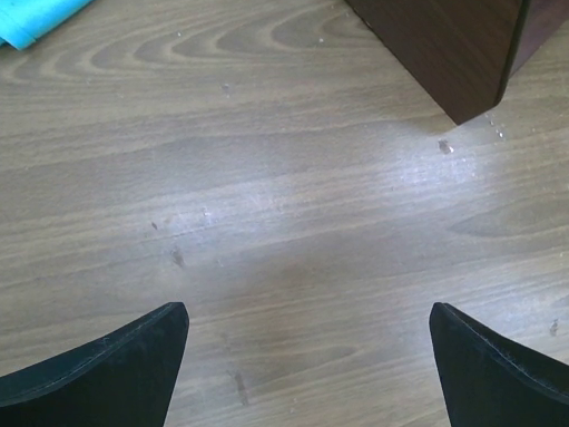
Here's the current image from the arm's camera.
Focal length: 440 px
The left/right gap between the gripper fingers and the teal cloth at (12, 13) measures 17.0 centimetres to the left.
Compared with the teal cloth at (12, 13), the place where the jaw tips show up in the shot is lower.
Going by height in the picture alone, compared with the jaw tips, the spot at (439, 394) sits lower.
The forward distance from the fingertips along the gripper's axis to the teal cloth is 18.1 centimetres.
